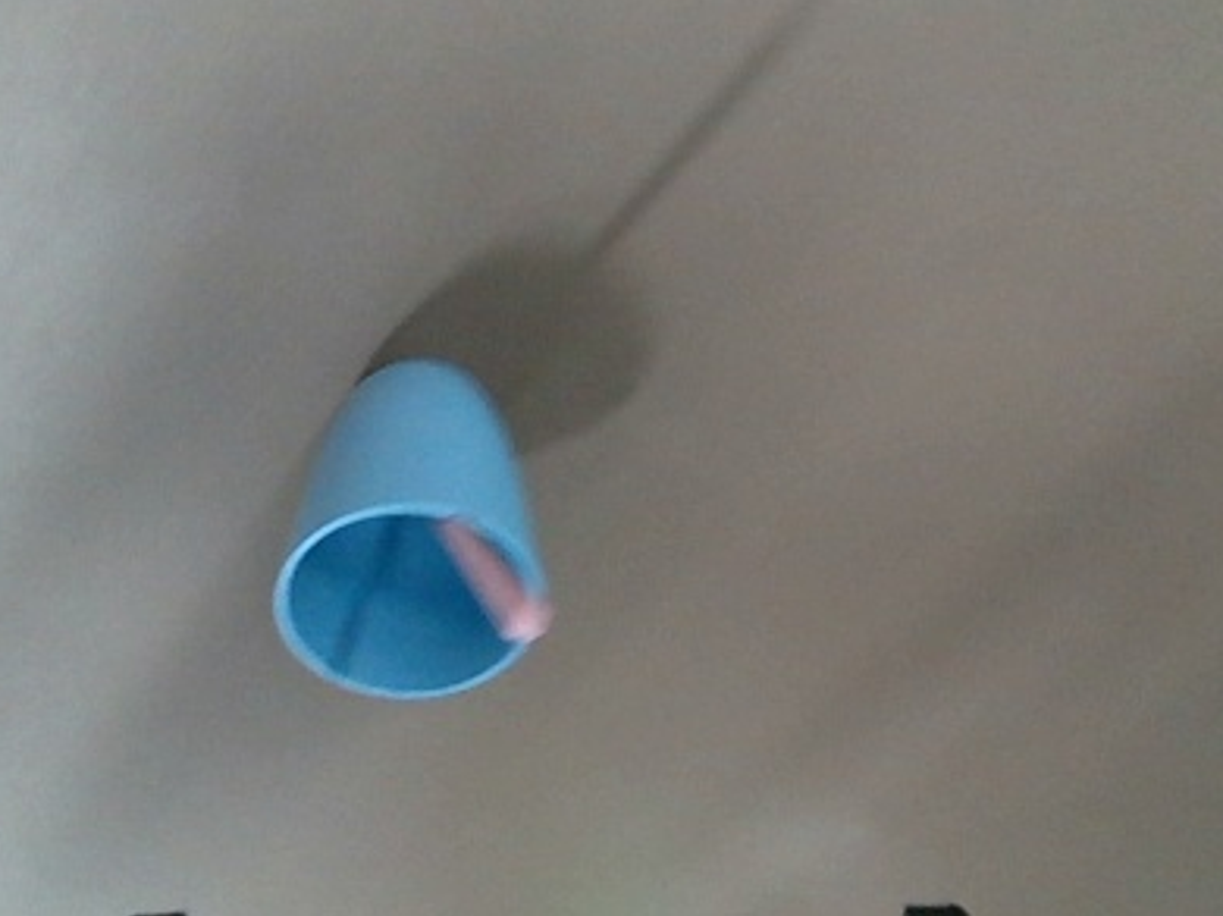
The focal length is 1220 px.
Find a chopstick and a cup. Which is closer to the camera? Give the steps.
Chopstick: pixel (503, 588), depth ≈ 38.4 cm
Cup: pixel (409, 559), depth ≈ 43.5 cm
Compare the depths: 38.4 < 43.5
Answer: chopstick
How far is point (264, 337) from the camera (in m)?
0.415
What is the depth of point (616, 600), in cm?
50.7
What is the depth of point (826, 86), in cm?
39.0
